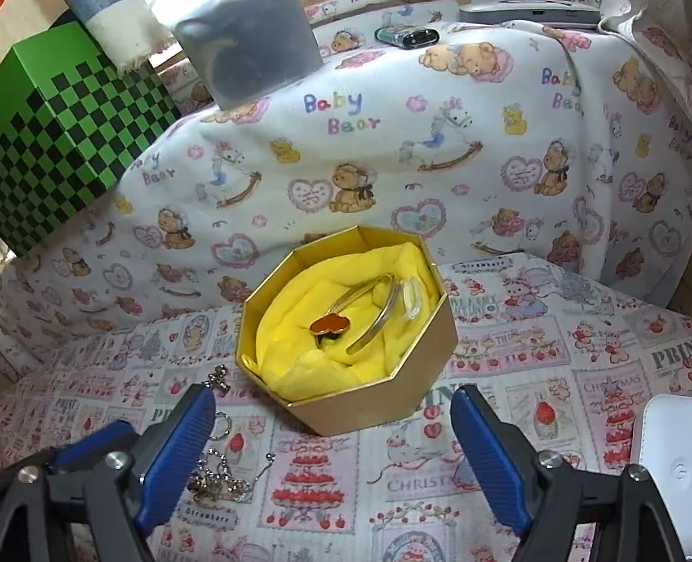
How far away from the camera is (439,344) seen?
0.533 ft

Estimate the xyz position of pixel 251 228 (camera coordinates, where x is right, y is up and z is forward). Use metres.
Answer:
(-0.064, 0.036, 0.226)

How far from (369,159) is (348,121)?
0.086 ft

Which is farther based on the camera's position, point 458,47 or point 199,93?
point 199,93

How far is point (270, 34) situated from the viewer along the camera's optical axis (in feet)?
0.51

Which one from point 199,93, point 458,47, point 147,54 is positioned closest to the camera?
point 458,47

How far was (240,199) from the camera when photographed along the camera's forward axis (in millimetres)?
212

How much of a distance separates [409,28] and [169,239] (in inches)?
8.62

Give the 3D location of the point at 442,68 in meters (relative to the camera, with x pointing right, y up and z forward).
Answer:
(0.048, 0.106, 0.144)

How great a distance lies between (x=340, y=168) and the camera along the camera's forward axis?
193 millimetres

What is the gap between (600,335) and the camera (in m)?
0.17

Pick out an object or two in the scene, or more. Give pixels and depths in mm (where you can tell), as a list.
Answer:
- bangle (376,310)
- red charm (329,327): 205 mm
- gold box (371,409): 152 mm
- printed cloth (534,366): 161 mm

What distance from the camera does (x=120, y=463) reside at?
0.06 metres

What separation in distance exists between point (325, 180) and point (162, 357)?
20.1 cm

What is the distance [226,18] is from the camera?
140 millimetres

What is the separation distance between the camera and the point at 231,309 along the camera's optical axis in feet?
0.89

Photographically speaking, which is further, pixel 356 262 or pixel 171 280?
pixel 171 280

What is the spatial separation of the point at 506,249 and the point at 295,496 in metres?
0.21
